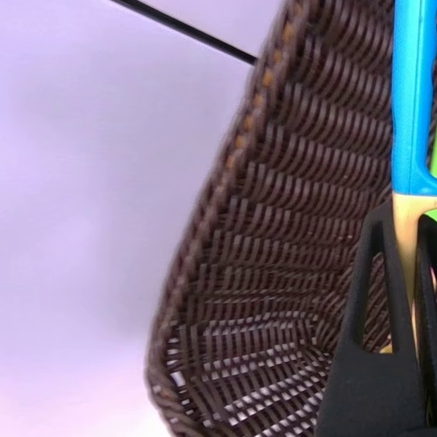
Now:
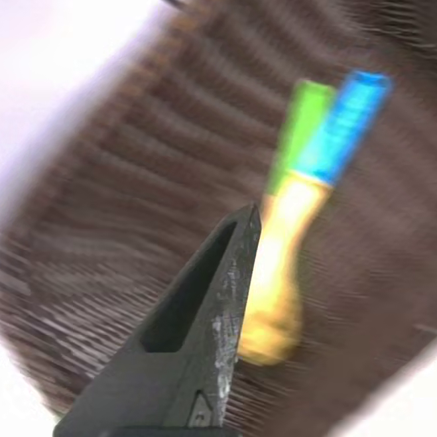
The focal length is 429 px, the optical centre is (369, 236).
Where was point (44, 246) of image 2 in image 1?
[190, 335]
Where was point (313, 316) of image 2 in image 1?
out of view
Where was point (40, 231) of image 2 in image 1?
[181, 322]
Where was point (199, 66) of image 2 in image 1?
[293, 116]
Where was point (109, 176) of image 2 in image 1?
[232, 253]
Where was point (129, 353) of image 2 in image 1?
on the gripper
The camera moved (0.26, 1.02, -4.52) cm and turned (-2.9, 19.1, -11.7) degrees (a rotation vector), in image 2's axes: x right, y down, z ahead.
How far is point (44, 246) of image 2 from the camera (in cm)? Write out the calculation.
Match in image 1: (190, 335)
Lens distortion: too large to triangulate
Depth: about 24.2 cm
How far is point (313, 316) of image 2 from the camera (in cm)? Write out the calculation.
Match in image 1: out of view, so can't triangulate
Depth: about 27.3 cm
